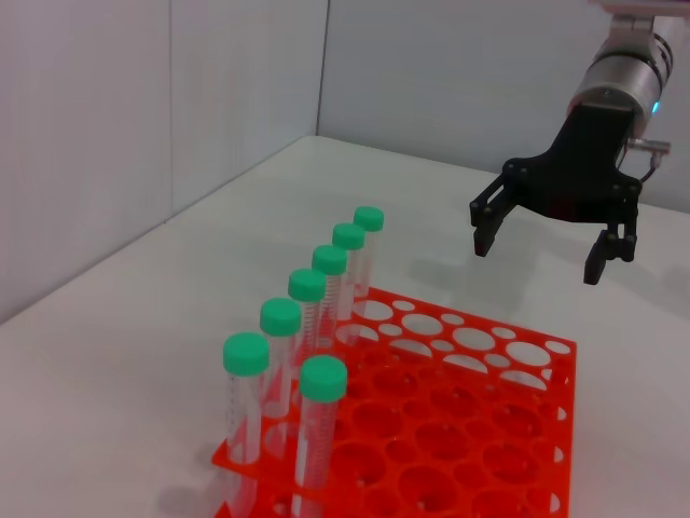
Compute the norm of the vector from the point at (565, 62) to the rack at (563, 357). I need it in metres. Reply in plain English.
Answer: About 0.546 meters, straight-line.
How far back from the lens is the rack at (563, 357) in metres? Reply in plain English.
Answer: It's about 0.440 meters away.
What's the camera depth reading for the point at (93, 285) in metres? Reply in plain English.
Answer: Its depth is about 0.550 meters.
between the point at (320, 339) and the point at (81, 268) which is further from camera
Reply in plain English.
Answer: The point at (81, 268), by depth.
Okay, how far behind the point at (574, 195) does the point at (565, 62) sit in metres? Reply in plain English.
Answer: Close to 0.374 meters.
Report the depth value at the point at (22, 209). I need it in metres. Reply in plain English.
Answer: It's about 0.479 meters away.
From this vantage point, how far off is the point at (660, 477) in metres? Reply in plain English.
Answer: About 0.427 meters.
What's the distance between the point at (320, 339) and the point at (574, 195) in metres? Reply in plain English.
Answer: It's about 0.217 meters.
